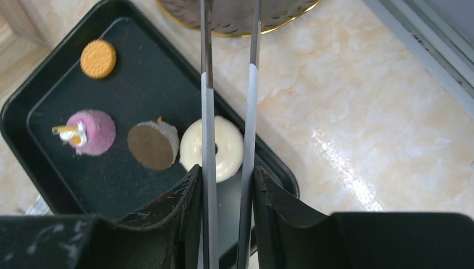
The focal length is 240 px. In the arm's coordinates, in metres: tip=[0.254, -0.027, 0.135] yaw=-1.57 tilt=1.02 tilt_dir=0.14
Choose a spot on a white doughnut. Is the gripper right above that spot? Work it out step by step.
White doughnut: pixel (229, 140)
Going straight down, the gripper lands at: (256, 169)
Error right in the picture ≈ -0.023 m
Error up in the picture ≈ 0.028 m
Picture right, in the arm's axes = (cos(yaw), sin(yaw)) = (cos(-1.57), sin(-1.57)) = (0.001, -1.000)
Picture up, in the arm's axes = (-sin(yaw), cos(yaw)) = (1.000, 0.001)
Move = error right × picture right + error up × picture up = -0.023 × (0.001, -1.000) + 0.028 × (1.000, 0.001) = (0.028, 0.023) m
Goal = tip + move = (0.254, -0.027) + (0.028, 0.023) = (0.282, -0.004) m
Length of the move = √(0.028² + 0.023²) = 0.036 m
Lined up (within 0.02 m)? 0.036 ≥ 0.02, so no
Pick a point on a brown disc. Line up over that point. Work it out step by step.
Brown disc: pixel (148, 144)
Going straight down, the gripper lands at: (256, 169)
Error right in the picture ≈ -0.109 m
Error up in the picture ≈ 0.025 m
Picture right, in the arm's axes = (cos(yaw), sin(yaw)) = (cos(-1.57), sin(-1.57)) = (0.001, -1.000)
Picture up, in the arm's axes = (-sin(yaw), cos(yaw)) = (1.000, 0.001)
Move = error right × picture right + error up × picture up = -0.109 × (0.001, -1.000) + 0.025 × (1.000, 0.001) = (0.025, 0.109) m
Goal = tip + move = (0.254, -0.027) + (0.025, 0.109) = (0.279, 0.082) m
Length of the move = √(0.025² + 0.109²) = 0.112 m
Lined up already (within 0.02 m)? 0.112 ≥ 0.02, so no
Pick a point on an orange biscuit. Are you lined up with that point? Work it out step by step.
Orange biscuit: pixel (99, 55)
Going straight down, the gripper lands at: (256, 169)
Error right in the picture ≈ -0.197 m
Error up in the picture ≈ 0.140 m
Picture right, in the arm's axes = (cos(yaw), sin(yaw)) = (cos(-1.57), sin(-1.57)) = (0.001, -1.000)
Picture up, in the arm's axes = (-sin(yaw), cos(yaw)) = (1.000, 0.001)
Move = error right × picture right + error up × picture up = -0.197 × (0.001, -1.000) + 0.140 × (1.000, 0.001) = (0.140, 0.197) m
Goal = tip + move = (0.254, -0.027) + (0.140, 0.197) = (0.394, 0.170) m
Length of the move = √(0.140² + 0.197²) = 0.242 m
Lined up (within 0.02 m)? 0.242 ≥ 0.02, so no
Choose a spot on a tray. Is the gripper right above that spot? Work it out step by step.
Tray: pixel (104, 185)
Going straight down, the gripper lands at: (256, 169)
Error right in the picture ≈ -0.193 m
Error up in the picture ≈ -0.022 m
Picture right, in the arm's axes = (cos(yaw), sin(yaw)) = (cos(-1.57), sin(-1.57)) = (0.001, -1.000)
Picture up, in the arm's axes = (-sin(yaw), cos(yaw)) = (1.000, 0.001)
Move = error right × picture right + error up × picture up = -0.193 × (0.001, -1.000) + (-0.022) × (1.000, 0.001) = (-0.022, 0.193) m
Goal = tip + move = (0.254, -0.027) + (-0.022, 0.193) = (0.232, 0.166) m
Length of the move = √((-0.022)² + 0.193²) = 0.194 m
Lined up (within 0.02 m)? 0.194 ≥ 0.02, so no
